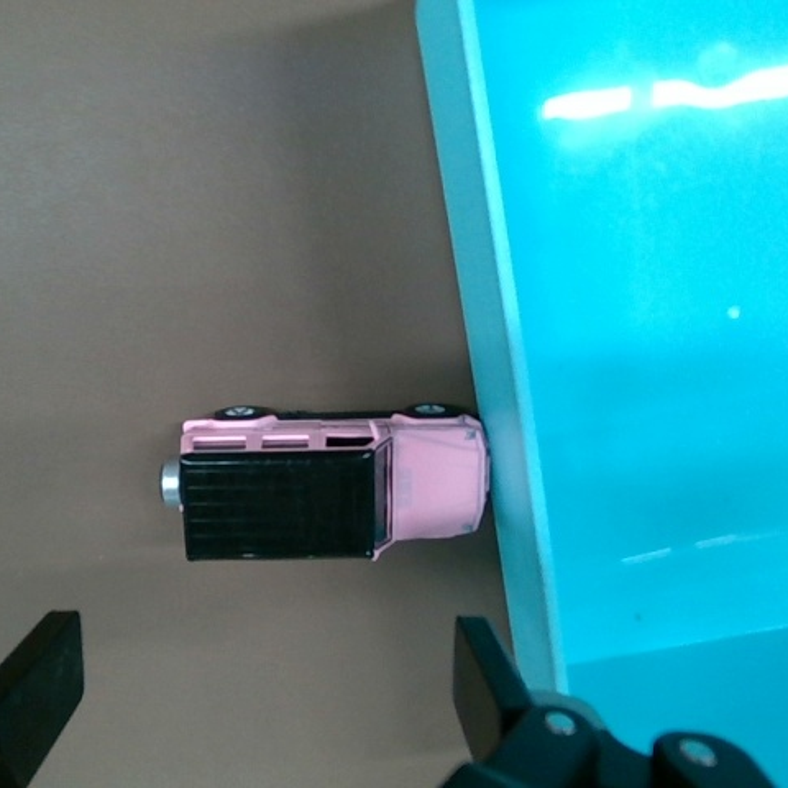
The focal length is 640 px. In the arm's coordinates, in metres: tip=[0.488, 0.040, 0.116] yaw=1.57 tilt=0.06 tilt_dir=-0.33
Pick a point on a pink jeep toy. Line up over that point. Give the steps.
Pink jeep toy: at (266, 485)
Spot straight below the gripper: (288, 521)
Offset right in the image ≈ -0.007 m
Offset up in the image ≈ 0.014 m
Image right, in the arm's axes = (cos(yaw), sin(yaw)) = (cos(1.57), sin(1.57)) = (0.001, 1.000)
Image up, in the arm's axes = (-sin(yaw), cos(yaw)) = (-1.000, 0.001)
Move = offset right · image right + offset up · image up = -0.007 · (0.001, 1.000) + 0.014 · (-1.000, 0.001) = (-0.014, -0.007) m
Target = tip + move = (0.488, 0.040) + (-0.014, -0.007) = (0.474, 0.033) m
Distance to move = √((-0.014)² + (-0.007)²) = 0.016 m
Lined up to begin with (within 0.02 m)? 0.016 < 0.02, so yes
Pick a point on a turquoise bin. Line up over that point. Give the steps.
Turquoise bin: at (637, 148)
Spot straight below the gripper: (288, 521)
Offset right in the image ≈ 0.142 m
Offset up in the image ≈ 0.140 m
Image right, in the arm's axes = (cos(yaw), sin(yaw)) = (cos(1.57), sin(1.57)) = (0.001, 1.000)
Image up, in the arm's axes = (-sin(yaw), cos(yaw)) = (-1.000, 0.001)
Move = offset right · image right + offset up · image up = 0.142 · (0.001, 1.000) + 0.140 · (-1.000, 0.001) = (-0.140, 0.142) m
Target = tip + move = (0.488, 0.040) + (-0.140, 0.142) = (0.348, 0.182) m
Distance to move = √((-0.140)² + 0.142²) = 0.199 m
Lined up to begin with (within 0.02 m)? 0.199 ≥ 0.02, so no
